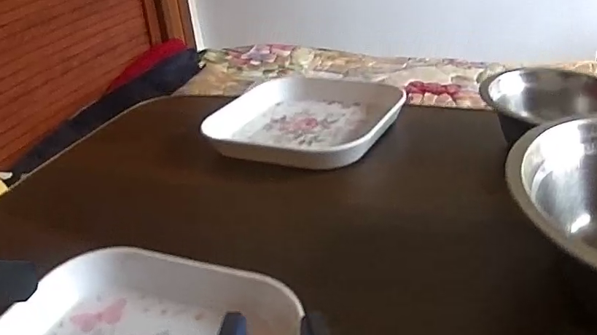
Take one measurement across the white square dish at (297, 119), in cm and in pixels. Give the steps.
Actual span ≈ 13.4 cm
Edge pixels: (209, 116), (386, 128)
Span in pixels = sqrt((386 - 209)^2 + (128 - 116)^2) = 177 px
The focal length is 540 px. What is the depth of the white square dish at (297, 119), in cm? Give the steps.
Depth = focal length * actual span / span in pixels = 540 * 13.4 / 177 = 40.9 cm
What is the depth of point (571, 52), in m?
1.770
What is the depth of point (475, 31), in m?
1.891
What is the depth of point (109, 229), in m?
0.341
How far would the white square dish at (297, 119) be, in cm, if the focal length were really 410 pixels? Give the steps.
Depth = focal length * actual span / span in pixels = 410 * 13.4 / 177 = 31.0 cm
